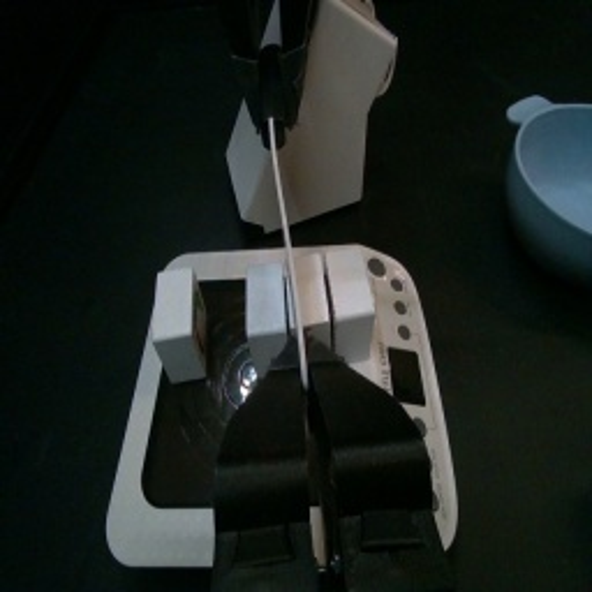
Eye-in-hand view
Looking at this photo, is the board located at (165,498) or the surface at (75,130) farther from where the picture was taken? Answer in a sentence. Ranking the board located at (165,498) and the surface at (75,130) by depth, the farther comes out as the surface at (75,130).
Looking at this photo, is the surface at (565,160) or the surface at (227,86) farther from where the picture was taken? Answer in a sentence. Ranking the surface at (565,160) and the surface at (227,86) by depth, the farther comes out as the surface at (227,86).
Looking at this photo, is the surface at (91,149) or the surface at (15,465) farther from where the picture was taken? Answer in a sentence. Ranking the surface at (91,149) and the surface at (15,465) by depth, the farther comes out as the surface at (91,149).
Looking at this photo, is the surface at (475,167) or the surface at (472,484) farther from where the picture was taken? Answer in a sentence. Ranking the surface at (475,167) and the surface at (472,484) by depth, the farther comes out as the surface at (475,167).
What's the 3D distance the board located at (165,498) to the surface at (565,160), in meters? Answer in a sentence. Measured point to point, the board located at (165,498) and the surface at (565,160) are 0.328 m apart.
How far apart, point to point, are the surface at (91,149) and the surface at (15,465), in meters? Answer in a sentence. As the crow flies, the surface at (91,149) to the surface at (15,465) is 0.233 m.
